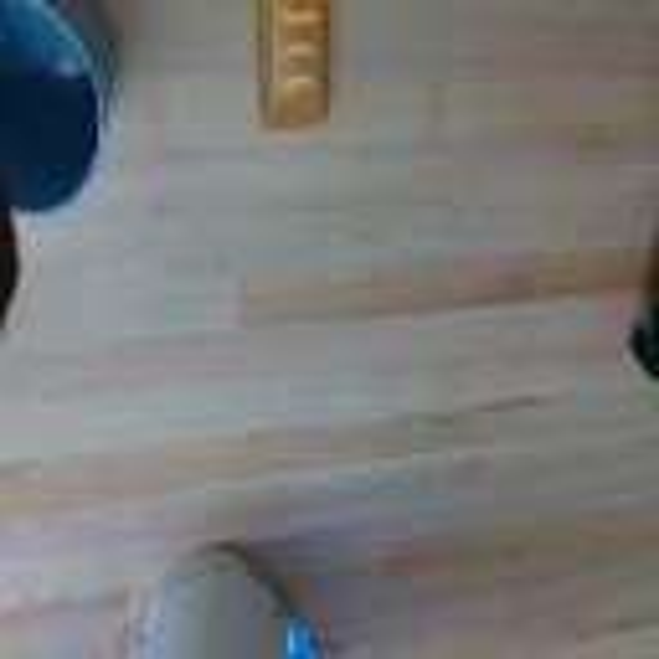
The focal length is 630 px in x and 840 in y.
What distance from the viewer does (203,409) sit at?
0.522 metres

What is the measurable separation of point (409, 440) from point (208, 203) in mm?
248

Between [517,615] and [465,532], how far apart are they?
119mm

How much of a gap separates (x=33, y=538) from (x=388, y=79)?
0.393m

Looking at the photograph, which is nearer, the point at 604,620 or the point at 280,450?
the point at 280,450

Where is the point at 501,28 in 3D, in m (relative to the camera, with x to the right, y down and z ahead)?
(0.128, -0.168, 0.480)

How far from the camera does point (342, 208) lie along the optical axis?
0.495 metres

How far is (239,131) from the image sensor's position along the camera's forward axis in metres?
0.456

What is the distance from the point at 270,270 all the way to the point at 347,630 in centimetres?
30.8

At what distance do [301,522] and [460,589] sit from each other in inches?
7.61

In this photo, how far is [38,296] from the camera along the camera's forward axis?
0.460 metres

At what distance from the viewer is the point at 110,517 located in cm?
53.4

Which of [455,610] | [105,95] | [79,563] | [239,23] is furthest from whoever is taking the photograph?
[455,610]

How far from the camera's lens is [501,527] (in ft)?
2.134

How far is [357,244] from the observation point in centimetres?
50.8

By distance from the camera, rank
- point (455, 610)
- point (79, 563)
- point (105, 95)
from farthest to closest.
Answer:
point (455, 610) → point (79, 563) → point (105, 95)

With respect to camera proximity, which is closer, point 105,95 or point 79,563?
point 105,95

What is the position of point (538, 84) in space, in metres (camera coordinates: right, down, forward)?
(0.163, -0.143, 0.503)

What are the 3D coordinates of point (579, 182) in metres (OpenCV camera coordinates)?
(0.210, -0.092, 0.540)

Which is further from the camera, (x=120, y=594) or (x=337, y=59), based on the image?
(x=120, y=594)

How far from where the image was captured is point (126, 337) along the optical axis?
48.5 centimetres

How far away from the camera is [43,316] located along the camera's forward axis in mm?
465

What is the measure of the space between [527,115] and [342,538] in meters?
0.326
